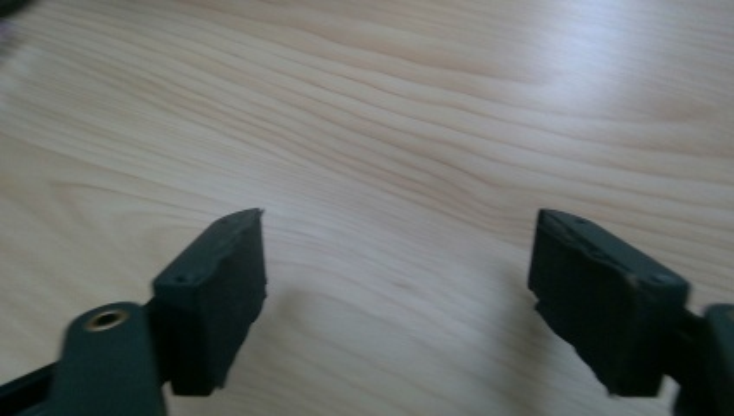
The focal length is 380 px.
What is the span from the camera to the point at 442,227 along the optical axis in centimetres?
11.8

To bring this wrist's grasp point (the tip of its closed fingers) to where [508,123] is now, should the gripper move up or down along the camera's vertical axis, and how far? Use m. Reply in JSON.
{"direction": "up", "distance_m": 0.037}

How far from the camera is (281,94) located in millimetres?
154

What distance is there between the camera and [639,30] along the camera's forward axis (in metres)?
0.161

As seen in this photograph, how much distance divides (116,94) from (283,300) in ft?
0.405

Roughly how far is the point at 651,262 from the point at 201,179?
0.129 meters

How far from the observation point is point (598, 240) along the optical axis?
0.072 meters

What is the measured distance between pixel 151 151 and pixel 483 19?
6.02 inches

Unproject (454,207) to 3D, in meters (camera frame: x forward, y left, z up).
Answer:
(0.122, -0.028, 0.000)

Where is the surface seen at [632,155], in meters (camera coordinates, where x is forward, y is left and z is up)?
(0.128, -0.091, 0.018)

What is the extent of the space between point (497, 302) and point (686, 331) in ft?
0.158

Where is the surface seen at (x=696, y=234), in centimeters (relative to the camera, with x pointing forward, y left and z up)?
(11.2, -9.9, -0.8)

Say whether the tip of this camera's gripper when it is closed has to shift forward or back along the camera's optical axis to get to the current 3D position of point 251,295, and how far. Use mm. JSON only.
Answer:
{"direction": "back", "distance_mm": 29}

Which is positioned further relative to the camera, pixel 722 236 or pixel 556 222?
pixel 722 236

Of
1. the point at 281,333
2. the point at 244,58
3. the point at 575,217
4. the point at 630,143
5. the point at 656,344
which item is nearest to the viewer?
the point at 656,344

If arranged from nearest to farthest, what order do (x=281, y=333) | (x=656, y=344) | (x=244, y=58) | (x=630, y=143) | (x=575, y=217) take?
1. (x=656, y=344)
2. (x=575, y=217)
3. (x=281, y=333)
4. (x=630, y=143)
5. (x=244, y=58)

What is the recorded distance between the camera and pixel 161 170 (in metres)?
0.137

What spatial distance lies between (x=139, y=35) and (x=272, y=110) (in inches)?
3.62

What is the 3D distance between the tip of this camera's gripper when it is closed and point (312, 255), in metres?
0.027

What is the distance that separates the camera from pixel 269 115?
14.8 cm

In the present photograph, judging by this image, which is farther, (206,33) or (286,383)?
(206,33)

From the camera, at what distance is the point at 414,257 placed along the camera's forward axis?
4.46 inches

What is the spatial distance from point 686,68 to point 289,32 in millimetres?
167

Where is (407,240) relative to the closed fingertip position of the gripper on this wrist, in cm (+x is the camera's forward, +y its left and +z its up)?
(0.4, -0.4, -0.3)

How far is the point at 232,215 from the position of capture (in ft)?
0.291

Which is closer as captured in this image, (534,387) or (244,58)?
(534,387)

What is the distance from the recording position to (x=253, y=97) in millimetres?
154
